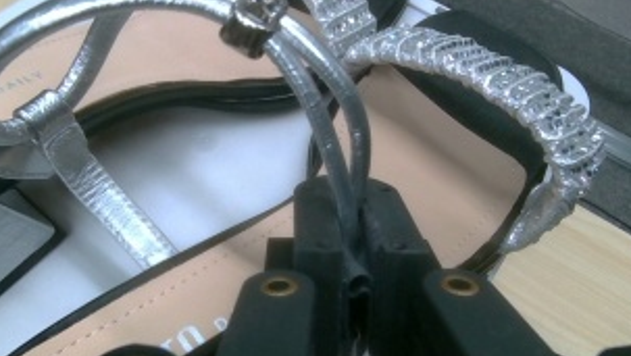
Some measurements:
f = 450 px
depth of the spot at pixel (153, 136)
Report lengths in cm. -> Somewhere near 17.7 cm.
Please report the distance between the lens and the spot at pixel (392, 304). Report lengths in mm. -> The depth is 78 mm.
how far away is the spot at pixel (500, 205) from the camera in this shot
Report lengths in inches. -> It's about 6.1 in away.
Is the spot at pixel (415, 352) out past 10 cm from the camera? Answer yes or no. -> no
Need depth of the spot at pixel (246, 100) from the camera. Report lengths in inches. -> 7.0 in from the camera.
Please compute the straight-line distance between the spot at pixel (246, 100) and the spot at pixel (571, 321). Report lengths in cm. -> It's about 28.6 cm.
